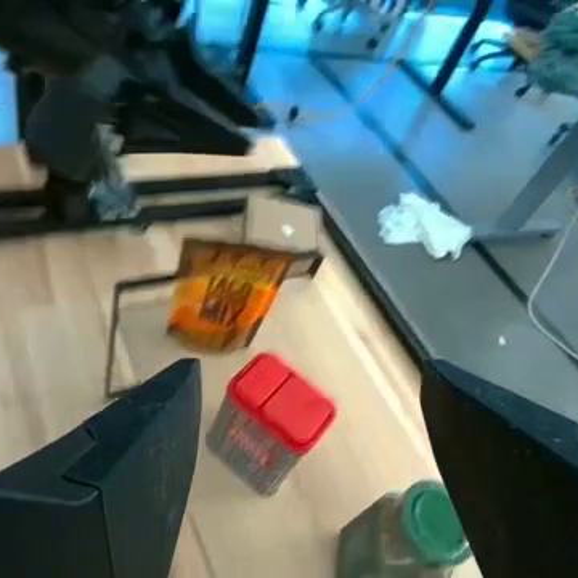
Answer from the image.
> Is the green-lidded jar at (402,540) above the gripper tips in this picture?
No
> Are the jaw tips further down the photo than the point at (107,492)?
No
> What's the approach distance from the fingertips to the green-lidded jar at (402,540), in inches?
4.6 inches
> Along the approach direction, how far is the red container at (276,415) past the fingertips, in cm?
17.7 centimetres
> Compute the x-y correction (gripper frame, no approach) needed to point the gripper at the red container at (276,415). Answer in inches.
0.2 inches to the left, 5.0 inches down
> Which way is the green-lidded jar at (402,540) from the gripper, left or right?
Right
